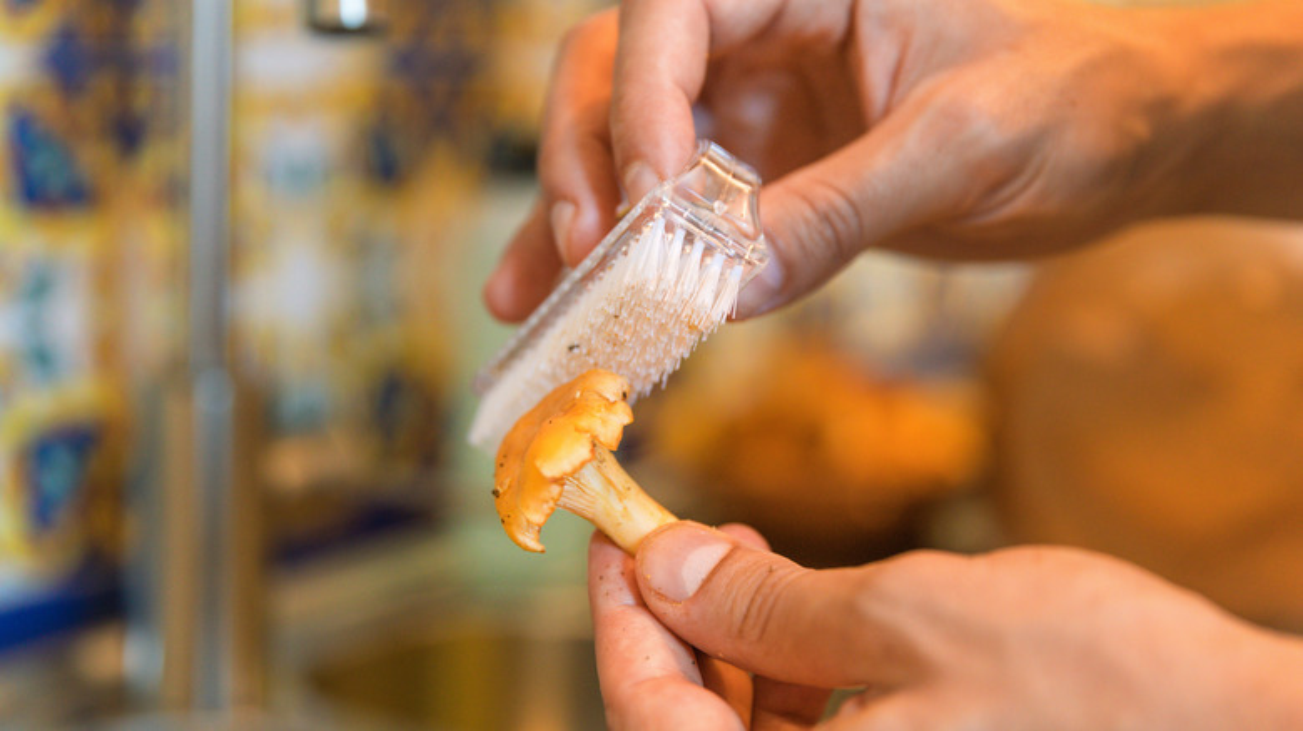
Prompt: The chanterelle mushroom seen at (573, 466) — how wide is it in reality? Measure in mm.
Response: 33

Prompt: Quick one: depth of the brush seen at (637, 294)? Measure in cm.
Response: 34.8

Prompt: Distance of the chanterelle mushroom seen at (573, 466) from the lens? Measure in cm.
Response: 32.9

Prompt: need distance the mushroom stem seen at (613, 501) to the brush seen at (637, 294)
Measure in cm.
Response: 4.5

